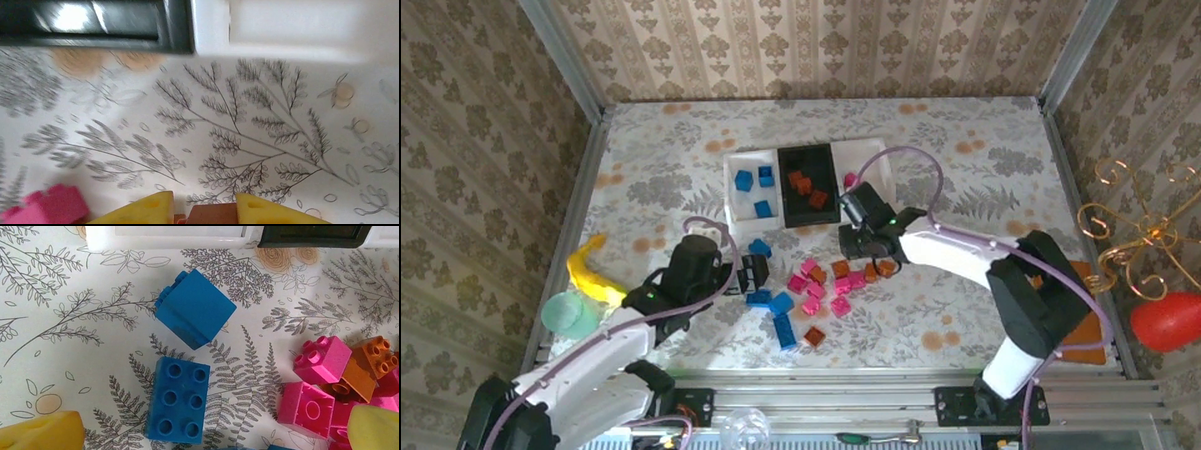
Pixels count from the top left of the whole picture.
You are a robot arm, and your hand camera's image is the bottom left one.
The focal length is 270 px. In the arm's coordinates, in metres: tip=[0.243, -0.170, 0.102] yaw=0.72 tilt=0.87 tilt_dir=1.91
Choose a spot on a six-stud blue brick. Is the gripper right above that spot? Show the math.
Six-stud blue brick: pixel (179, 400)
Going straight down, the gripper lands at: (167, 421)
Gap right in the picture ≈ 0.006 m
Gap up in the picture ≈ 0.012 m
Picture right, in the arm's axes = (cos(yaw), sin(yaw)) = (cos(0.72), sin(0.72)) = (0.752, 0.659)
Picture up, in the arm's axes = (-sin(yaw), cos(yaw)) = (-0.659, 0.752)
Move = gap right * picture right + gap up * picture up = 0.006 * (0.752, 0.659) + 0.012 * (-0.659, 0.752) = (-0.003, 0.013) m
Goal = tip + move = (0.243, -0.170) + (-0.003, 0.013) = (0.240, -0.157) m
Distance to move = sqrt((-0.003)^2 + 0.013^2) = 0.013 m
Lined up (within 0.02 m)? 0.013 < 0.02, so yes
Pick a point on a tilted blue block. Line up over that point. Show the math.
Tilted blue block: pixel (194, 308)
Going straight down, the gripper lands at: (167, 421)
Gap right in the picture ≈ 0.011 m
Gap up in the picture ≈ 0.066 m
Picture right, in the arm's axes = (cos(yaw), sin(yaw)) = (cos(0.72), sin(0.72)) = (0.752, 0.659)
Picture up, in the arm's axes = (-sin(yaw), cos(yaw)) = (-0.659, 0.752)
Move = gap right * picture right + gap up * picture up = 0.011 * (0.752, 0.659) + 0.066 * (-0.659, 0.752) = (-0.035, 0.057) m
Goal = tip + move = (0.243, -0.170) + (-0.035, 0.057) = (0.208, -0.113) m
Distance to move = sqrt((-0.035)^2 + 0.057^2) = 0.067 m
Lined up already (within 0.02 m)? 0.067 >= 0.02, so no
